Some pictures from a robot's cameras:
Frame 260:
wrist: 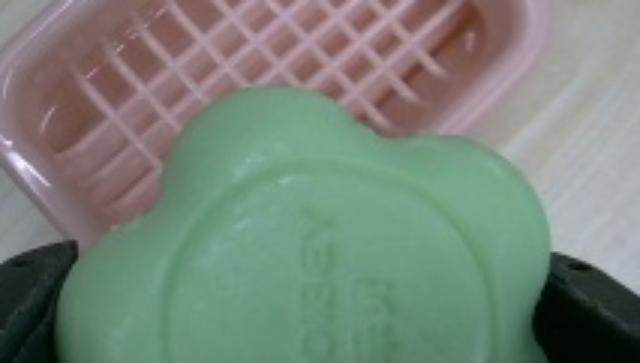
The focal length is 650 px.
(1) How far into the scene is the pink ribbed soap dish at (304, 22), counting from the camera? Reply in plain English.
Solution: The distance between the lens and the pink ribbed soap dish at (304, 22) is 18.2 cm.
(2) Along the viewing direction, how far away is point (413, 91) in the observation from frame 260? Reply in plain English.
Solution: The image puts point (413, 91) in the observation from frame 260 at a depth of 18.2 cm.
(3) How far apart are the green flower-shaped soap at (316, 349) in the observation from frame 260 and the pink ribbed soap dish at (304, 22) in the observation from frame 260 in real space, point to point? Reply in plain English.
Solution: In the real scene, the green flower-shaped soap at (316, 349) in the observation from frame 260 and the pink ribbed soap dish at (304, 22) in the observation from frame 260 are separated by 12.6 cm, point to point.
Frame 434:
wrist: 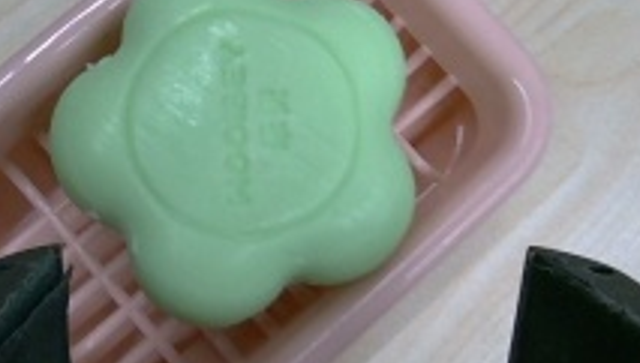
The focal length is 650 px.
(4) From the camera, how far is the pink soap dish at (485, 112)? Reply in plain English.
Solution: The camera is separated from the pink soap dish at (485, 112) by 14.7 cm.
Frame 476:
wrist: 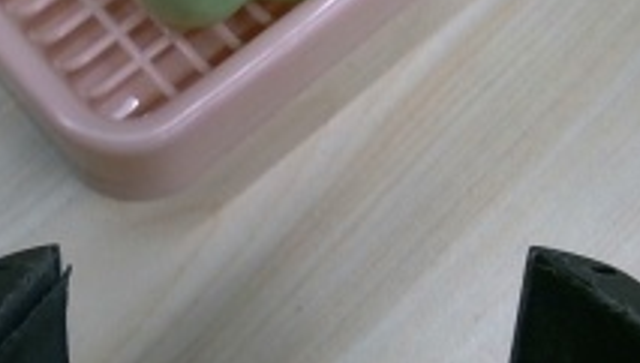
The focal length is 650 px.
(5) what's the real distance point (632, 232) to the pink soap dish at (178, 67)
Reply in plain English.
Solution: Taking depth into account, point (632, 232) and the pink soap dish at (178, 67) are 12.7 cm apart.
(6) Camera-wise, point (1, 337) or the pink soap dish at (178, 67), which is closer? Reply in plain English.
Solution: Between point (1, 337) and the pink soap dish at (178, 67), the one that comes first in depth is point (1, 337).
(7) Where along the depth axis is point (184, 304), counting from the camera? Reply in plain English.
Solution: The image puts point (184, 304) at a depth of 15.5 cm.
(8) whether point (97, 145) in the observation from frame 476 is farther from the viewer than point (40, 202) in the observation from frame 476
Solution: No
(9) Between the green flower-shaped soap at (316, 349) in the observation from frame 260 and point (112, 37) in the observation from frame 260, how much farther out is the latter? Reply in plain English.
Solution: Relative to the camera, point (112, 37) in the observation from frame 260 is deeper than the green flower-shaped soap at (316, 349) in the observation from frame 260 by 9.0 cm.
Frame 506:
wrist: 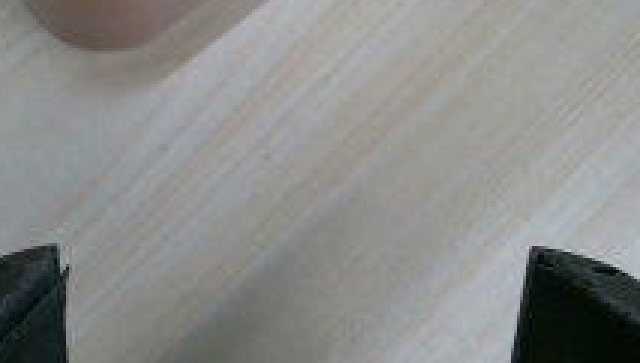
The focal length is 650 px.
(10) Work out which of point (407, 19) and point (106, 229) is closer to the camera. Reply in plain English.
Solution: Depth-wise, of point (407, 19) and point (106, 229), the nearer is point (106, 229).
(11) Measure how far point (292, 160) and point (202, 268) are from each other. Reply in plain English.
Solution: Going straight from point (292, 160) to point (202, 268) covers 3.5 cm.
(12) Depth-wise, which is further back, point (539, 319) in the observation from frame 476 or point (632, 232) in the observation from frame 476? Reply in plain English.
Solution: Of point (539, 319) in the observation from frame 476 and point (632, 232) in the observation from frame 476, the one sitting further away is point (632, 232) in the observation from frame 476.
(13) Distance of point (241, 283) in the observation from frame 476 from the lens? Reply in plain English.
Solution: The estimated depth of point (241, 283) in the observation from frame 476 from the camera is 15.9 cm.
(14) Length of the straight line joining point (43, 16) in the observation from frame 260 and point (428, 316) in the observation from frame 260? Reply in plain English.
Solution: Measured point to point, point (43, 16) in the observation from frame 260 and point (428, 316) in the observation from frame 260 are 11.7 cm apart.
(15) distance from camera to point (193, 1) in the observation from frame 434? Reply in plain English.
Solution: The scene depth at point (193, 1) in the observation from frame 434 is 11.3 cm.
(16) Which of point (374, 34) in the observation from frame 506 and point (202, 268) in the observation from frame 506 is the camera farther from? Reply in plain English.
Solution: Between point (202, 268) in the observation from frame 506 and point (374, 34) in the observation from frame 506, the one that lies farther from the camera is point (374, 34) in the observation from frame 506.
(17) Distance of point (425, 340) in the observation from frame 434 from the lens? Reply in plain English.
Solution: From where the picture was taken, point (425, 340) in the observation from frame 434 is about 16.0 cm away.
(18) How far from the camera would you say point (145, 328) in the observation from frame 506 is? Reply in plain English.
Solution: The range from the camera to point (145, 328) in the observation from frame 506 is 14.4 cm.
